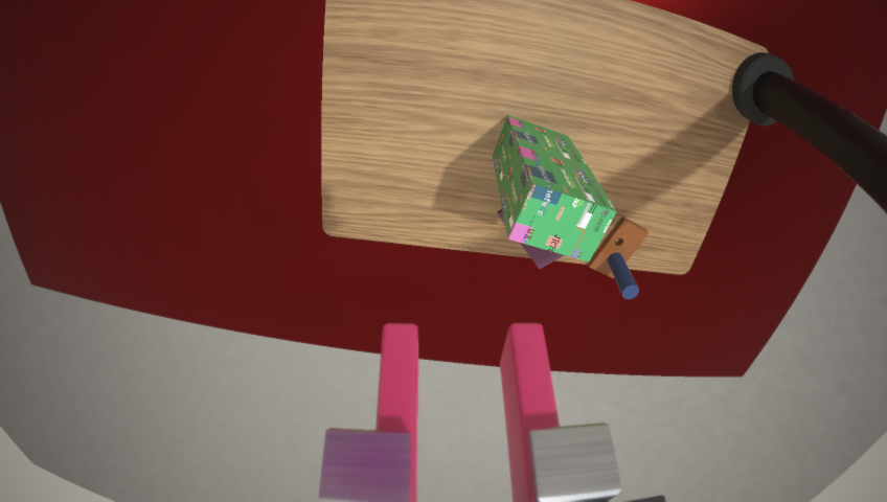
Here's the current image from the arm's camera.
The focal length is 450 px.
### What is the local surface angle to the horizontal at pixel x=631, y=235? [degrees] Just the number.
0

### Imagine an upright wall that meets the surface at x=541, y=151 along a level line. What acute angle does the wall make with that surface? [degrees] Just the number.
0

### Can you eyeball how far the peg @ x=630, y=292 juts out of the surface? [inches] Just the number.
2.7

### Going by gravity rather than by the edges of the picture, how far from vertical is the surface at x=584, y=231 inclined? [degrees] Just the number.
90

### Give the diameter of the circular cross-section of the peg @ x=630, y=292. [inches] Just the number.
0.9

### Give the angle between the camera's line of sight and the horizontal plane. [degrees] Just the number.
56

